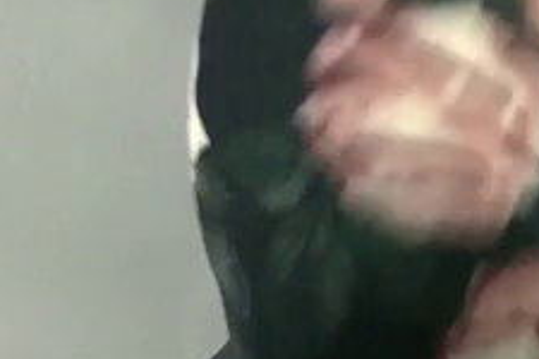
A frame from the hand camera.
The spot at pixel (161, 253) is 0.0 cm above the table.
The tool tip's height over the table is 10.3 cm.
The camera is 24.3 cm above the table.
